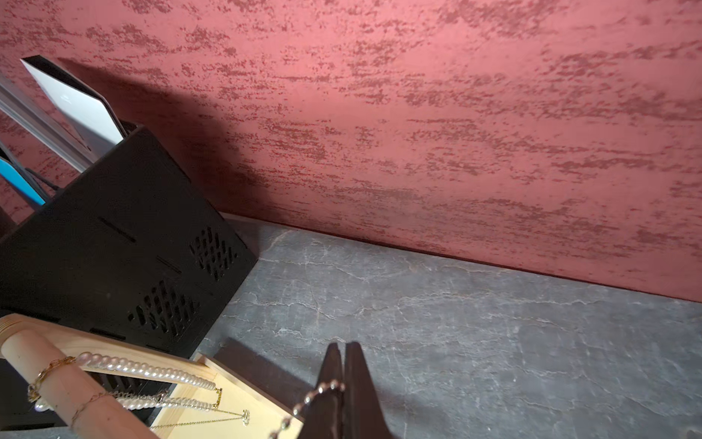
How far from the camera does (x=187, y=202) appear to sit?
302 mm

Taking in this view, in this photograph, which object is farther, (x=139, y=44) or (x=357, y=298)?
(x=357, y=298)

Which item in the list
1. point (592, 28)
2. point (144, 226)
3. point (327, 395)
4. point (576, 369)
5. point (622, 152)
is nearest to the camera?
point (327, 395)

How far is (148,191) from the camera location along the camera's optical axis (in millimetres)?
258

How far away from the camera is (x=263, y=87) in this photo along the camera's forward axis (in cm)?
27.0

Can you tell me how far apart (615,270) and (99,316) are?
24.06 inches

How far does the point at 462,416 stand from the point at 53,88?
602 millimetres

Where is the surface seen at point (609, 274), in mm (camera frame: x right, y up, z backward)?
(350, -69, -356)

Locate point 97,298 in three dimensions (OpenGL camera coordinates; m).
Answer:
(-0.252, -0.073, -0.244)

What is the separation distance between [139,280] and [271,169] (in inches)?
8.20

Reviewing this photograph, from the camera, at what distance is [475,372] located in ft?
1.093

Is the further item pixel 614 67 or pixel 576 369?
pixel 576 369

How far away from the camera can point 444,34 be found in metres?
0.188

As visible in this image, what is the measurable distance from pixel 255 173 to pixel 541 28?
37.2 cm

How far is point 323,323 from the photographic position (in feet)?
1.273

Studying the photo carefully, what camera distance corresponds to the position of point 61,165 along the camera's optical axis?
50.8cm

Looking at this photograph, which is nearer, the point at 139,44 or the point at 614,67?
the point at 614,67

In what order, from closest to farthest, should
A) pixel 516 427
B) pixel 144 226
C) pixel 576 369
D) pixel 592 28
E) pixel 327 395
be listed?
pixel 327 395 → pixel 592 28 → pixel 144 226 → pixel 516 427 → pixel 576 369

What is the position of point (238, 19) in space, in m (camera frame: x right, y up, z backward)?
(-0.101, 0.168, -0.220)

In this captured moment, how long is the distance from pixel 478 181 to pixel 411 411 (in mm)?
272

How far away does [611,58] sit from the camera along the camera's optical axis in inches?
6.89

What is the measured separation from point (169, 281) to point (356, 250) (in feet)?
0.902

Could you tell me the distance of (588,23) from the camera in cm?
16.4
